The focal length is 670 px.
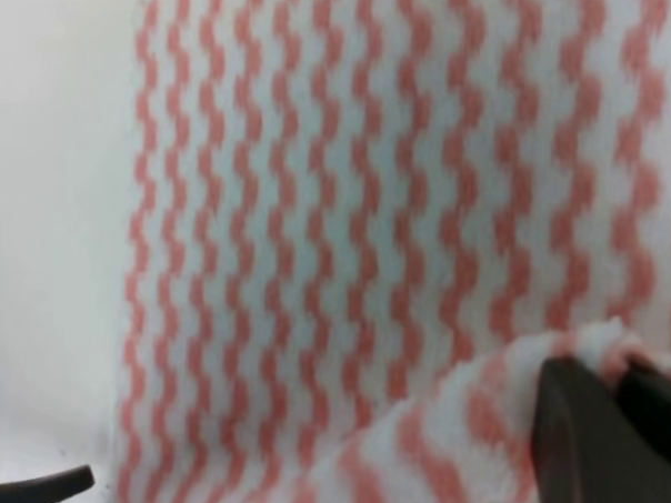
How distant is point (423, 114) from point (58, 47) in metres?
0.167

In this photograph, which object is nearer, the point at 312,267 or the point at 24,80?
the point at 312,267

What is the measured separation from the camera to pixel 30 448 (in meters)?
0.261

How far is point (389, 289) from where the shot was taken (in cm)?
16.8

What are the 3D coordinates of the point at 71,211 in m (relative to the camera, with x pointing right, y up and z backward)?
(-0.100, 0.015, -0.257)

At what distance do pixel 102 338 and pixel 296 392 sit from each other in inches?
4.02

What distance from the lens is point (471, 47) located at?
6.41 inches

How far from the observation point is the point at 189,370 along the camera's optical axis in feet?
0.630

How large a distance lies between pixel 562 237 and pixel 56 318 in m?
0.192

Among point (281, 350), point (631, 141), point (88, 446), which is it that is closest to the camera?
point (631, 141)

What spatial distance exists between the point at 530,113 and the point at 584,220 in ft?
0.090

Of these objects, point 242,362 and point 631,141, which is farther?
point 242,362

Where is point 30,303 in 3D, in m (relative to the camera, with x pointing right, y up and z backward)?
(-0.119, -0.020, -0.265)

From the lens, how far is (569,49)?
15.5cm

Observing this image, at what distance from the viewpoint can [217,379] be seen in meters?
0.188

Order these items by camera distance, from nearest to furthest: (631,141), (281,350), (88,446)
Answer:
1. (631,141)
2. (281,350)
3. (88,446)

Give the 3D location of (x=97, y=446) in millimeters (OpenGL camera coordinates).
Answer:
(-87, -71, -245)

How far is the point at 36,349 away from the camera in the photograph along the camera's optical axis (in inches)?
10.33

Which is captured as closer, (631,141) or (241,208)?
(631,141)

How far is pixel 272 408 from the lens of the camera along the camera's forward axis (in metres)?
0.181

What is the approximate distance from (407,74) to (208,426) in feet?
0.358

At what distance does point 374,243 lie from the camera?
171 millimetres

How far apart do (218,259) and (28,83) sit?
0.451 feet
